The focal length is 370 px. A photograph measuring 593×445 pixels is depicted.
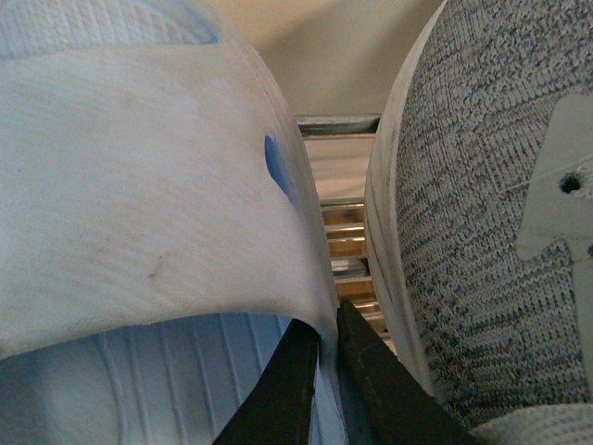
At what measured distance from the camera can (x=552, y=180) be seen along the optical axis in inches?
3.33

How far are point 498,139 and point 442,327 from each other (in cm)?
5.2

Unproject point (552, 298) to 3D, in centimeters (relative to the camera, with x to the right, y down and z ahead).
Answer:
(5.6, 1.6, 8.0)

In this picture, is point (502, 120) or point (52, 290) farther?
point (502, 120)

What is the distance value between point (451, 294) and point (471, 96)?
0.181ft

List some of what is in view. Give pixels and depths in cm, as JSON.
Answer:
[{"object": "sneaker", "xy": [482, 233], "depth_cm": 9.4}]

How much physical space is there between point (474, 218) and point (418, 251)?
20 mm

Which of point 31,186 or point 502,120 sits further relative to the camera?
point 502,120

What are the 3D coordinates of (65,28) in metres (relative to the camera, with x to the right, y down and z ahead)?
(-0.048, -0.041, 0.076)

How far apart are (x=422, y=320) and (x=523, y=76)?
0.071 meters

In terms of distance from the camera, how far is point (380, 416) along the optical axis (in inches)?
2.39

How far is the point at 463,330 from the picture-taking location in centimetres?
9.7

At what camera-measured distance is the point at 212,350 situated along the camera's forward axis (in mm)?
117

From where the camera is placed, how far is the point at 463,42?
108 mm

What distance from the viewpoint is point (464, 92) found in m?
0.104

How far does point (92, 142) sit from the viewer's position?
67 millimetres

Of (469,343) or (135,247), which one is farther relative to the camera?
(469,343)

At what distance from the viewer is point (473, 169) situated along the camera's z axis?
0.097 metres
